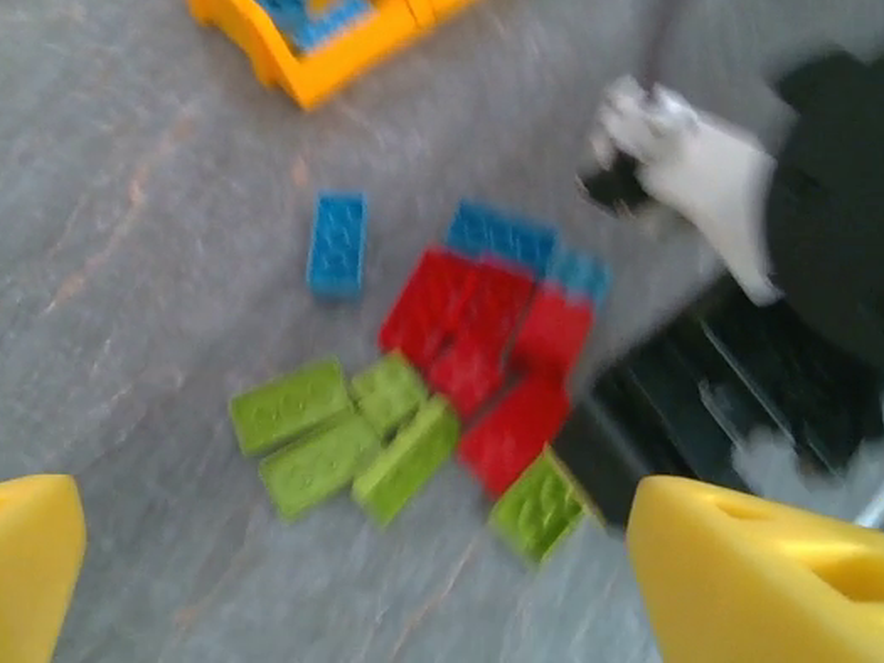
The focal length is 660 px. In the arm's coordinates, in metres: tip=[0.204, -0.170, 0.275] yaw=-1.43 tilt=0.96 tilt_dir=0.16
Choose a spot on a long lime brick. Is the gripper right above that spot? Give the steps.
Long lime brick: pixel (418, 451)
Where the gripper would land: (381, 595)
Error right in the picture ~ 0.021 m
Error up in the picture ~ 0.065 m
Picture right, in the arm's axes = (cos(yaw), sin(yaw)) = (cos(-1.43), sin(-1.43)) = (0.140, -0.990)
Picture up, in the arm's axes = (-sin(yaw), cos(yaw)) = (0.990, 0.140)
Move = error right * picture right + error up * picture up = 0.021 * (0.140, -0.990) + 0.065 * (0.990, 0.140) = (0.067, -0.012) m
Goal = tip + move = (0.204, -0.170) + (0.067, -0.012) = (0.271, -0.182) m
Length of the move = sqrt(0.067**2 + (-0.012)**2) = 0.068 m
Lined up (within 0.02 m)? 0.068 >= 0.02, so no
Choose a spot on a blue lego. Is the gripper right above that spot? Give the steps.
Blue lego: pixel (340, 229)
Where the gripper would land: (381, 595)
Error right in the picture ~ -0.017 m
Error up in the picture ~ 0.198 m
Picture right, in the arm's axes = (cos(yaw), sin(yaw)) = (cos(-1.43), sin(-1.43)) = (0.140, -0.990)
Picture up, in the arm's axes = (-sin(yaw), cos(yaw)) = (0.990, 0.140)
Move = error right * picture right + error up * picture up = -0.017 * (0.140, -0.990) + 0.198 * (0.990, 0.140) = (0.194, 0.045) m
Goal = tip + move = (0.204, -0.170) + (0.194, 0.045) = (0.398, -0.125) m
Length of the move = sqrt(0.194**2 + 0.045**2) = 0.199 m
Lined up (within 0.02 m)? 0.199 >= 0.02, so no
